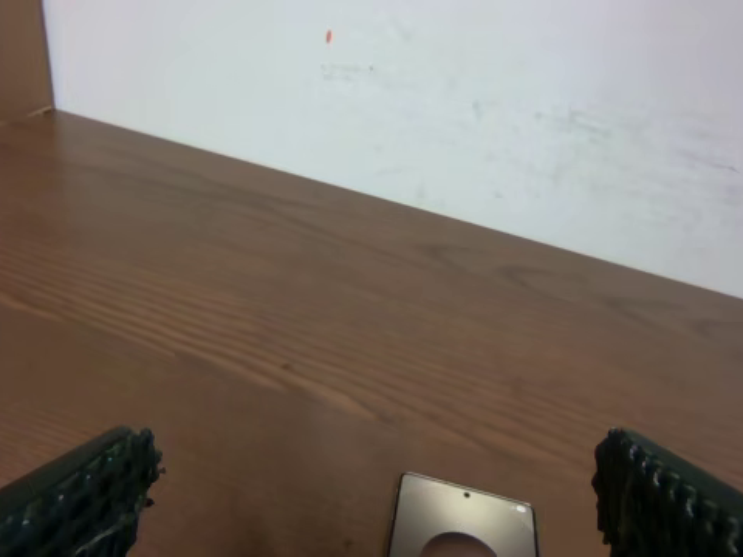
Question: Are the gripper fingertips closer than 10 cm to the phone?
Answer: No.

